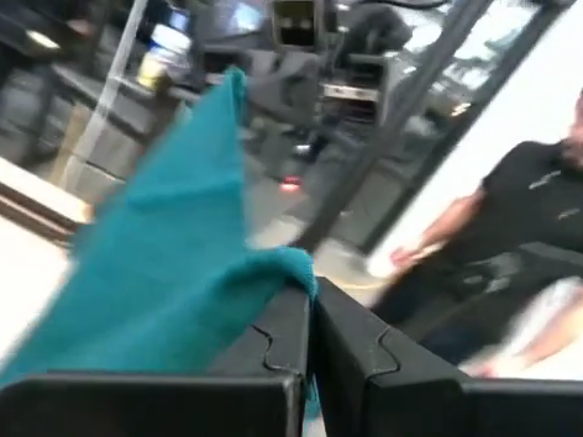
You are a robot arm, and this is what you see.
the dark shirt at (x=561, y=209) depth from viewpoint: 91 cm
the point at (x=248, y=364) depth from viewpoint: 6 cm
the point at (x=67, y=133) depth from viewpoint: 232 cm
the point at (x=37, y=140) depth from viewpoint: 223 cm
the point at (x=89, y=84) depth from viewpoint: 118 cm
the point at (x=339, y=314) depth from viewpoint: 8 cm
